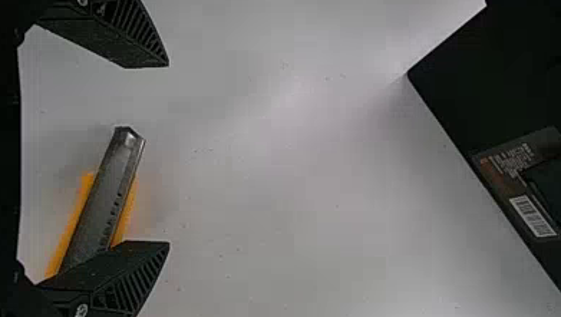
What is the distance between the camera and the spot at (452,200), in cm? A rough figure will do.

31 cm

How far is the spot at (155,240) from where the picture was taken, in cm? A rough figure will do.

19 cm

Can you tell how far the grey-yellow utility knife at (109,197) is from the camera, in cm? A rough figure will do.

18 cm

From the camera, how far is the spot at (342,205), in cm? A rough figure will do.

25 cm

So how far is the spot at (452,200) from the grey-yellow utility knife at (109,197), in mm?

302 mm

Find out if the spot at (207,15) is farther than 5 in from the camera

yes

